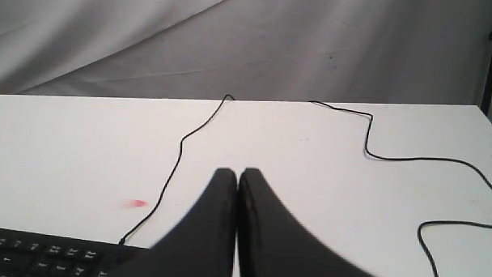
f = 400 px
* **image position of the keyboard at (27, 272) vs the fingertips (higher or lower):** lower
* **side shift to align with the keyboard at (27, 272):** 19 centimeters to the left
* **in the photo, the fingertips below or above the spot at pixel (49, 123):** below
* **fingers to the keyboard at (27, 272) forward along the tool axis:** 19 centimeters
